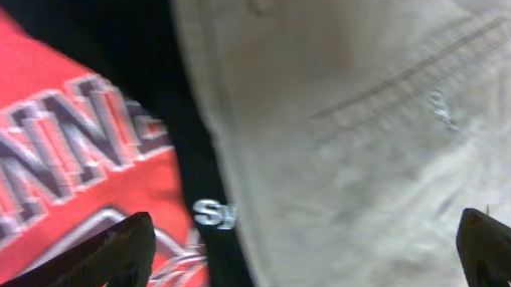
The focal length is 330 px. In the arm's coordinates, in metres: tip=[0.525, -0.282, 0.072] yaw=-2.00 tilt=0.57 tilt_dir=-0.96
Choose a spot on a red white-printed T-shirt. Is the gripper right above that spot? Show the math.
Red white-printed T-shirt: at (53, 180)
Going straight down, the gripper lands at: (269, 205)
Gap right in the image ~ -0.087 m
Gap up in the image ~ 0.010 m
Image right, in the arm's axes = (cos(yaw), sin(yaw)) = (cos(-2.00), sin(-2.00)) = (-0.416, -0.909)
Image up, in the arm's axes = (-sin(yaw), cos(yaw)) = (0.909, -0.416)
Move = gap right * image right + gap up * image up = -0.087 * (-0.416, -0.909) + 0.010 * (0.909, -0.416) = (0.045, 0.075) m
Target = tip + move = (0.525, -0.282) + (0.045, 0.075) = (0.570, -0.207) m
Length of the move = sqrt(0.045**2 + 0.075**2) = 0.087 m
Lined up (within 0.02 m)? 0.087 >= 0.02, so no
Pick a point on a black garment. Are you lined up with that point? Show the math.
Black garment: at (95, 8)
Going straight down, the gripper lands at: (269, 205)
Gap right in the image ~ -0.071 m
Gap up in the image ~ 0.080 m
Image right, in the arm's axes = (cos(yaw), sin(yaw)) = (cos(-2.00), sin(-2.00)) = (-0.416, -0.909)
Image up, in the arm's axes = (-sin(yaw), cos(yaw)) = (0.909, -0.416)
Move = gap right * image right + gap up * image up = -0.071 * (-0.416, -0.909) + 0.080 * (0.909, -0.416) = (0.102, 0.031) m
Target = tip + move = (0.525, -0.282) + (0.102, 0.031) = (0.627, -0.251) m
Length of the move = sqrt(0.102**2 + 0.031**2) = 0.107 m
Lined up (within 0.02 m)? 0.107 >= 0.02, so no
